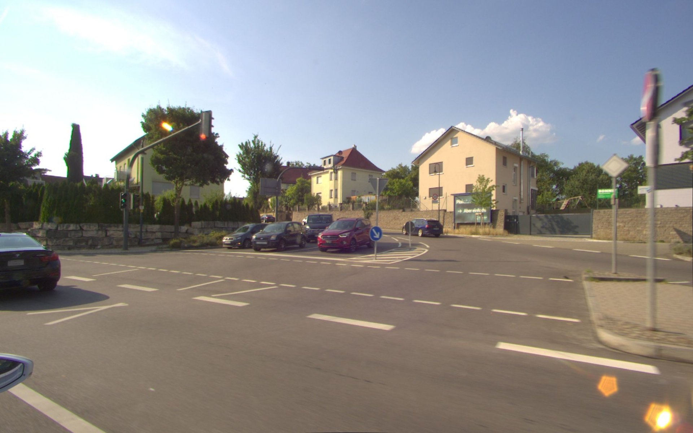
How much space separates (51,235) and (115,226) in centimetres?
365

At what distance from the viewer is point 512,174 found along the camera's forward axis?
3901 cm

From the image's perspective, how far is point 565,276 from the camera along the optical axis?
32.1ft

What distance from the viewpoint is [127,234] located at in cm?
2115

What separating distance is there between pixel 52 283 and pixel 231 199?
22.8 metres

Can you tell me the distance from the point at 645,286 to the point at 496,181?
1188 inches

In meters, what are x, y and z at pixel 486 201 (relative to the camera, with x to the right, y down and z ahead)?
(11.65, -1.72, 29.64)

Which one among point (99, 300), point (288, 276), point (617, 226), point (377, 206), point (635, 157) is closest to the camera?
point (99, 300)

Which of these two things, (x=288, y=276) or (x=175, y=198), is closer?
(x=288, y=276)

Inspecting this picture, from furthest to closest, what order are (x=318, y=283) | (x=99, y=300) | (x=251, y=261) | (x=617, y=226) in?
(x=617, y=226), (x=251, y=261), (x=318, y=283), (x=99, y=300)

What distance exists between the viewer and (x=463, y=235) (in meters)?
29.9

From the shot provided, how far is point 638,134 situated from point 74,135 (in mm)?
60240

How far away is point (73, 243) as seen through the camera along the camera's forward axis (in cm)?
2233

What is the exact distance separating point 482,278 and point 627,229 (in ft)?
71.4

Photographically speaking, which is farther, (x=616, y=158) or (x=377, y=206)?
(x=377, y=206)

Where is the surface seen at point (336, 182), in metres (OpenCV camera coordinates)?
(-1.66, -6.35, 57.06)

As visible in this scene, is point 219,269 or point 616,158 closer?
point 616,158

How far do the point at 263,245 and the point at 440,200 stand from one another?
1085 inches

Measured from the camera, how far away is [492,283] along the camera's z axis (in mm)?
8893

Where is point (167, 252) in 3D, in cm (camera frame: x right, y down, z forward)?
(-962, 150, 1895)

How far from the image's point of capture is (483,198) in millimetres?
29507

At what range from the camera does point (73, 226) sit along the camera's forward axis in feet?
74.2

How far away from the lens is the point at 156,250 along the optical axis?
2054 centimetres
